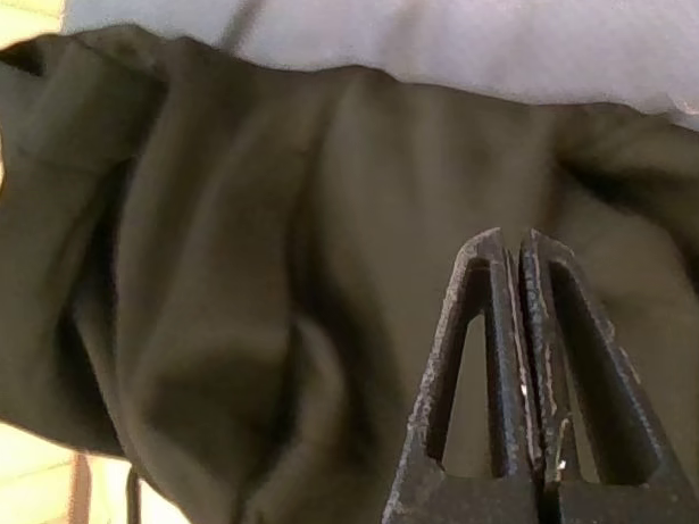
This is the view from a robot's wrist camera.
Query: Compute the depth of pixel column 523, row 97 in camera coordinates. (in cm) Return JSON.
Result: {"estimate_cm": 35.7}
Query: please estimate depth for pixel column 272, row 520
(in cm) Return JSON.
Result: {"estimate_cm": 34.9}
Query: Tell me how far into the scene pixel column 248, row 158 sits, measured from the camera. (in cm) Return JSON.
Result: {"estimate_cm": 37.6}
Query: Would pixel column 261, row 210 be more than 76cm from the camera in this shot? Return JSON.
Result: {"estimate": false}
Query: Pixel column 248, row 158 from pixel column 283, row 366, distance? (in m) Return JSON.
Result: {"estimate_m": 0.105}
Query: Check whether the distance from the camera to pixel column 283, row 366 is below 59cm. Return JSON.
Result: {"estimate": true}
